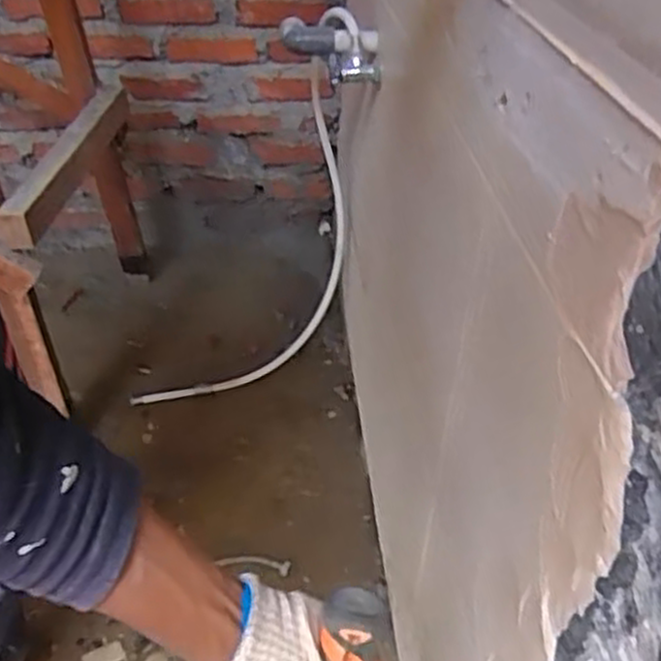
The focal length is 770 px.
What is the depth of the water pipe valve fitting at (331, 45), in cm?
106.3
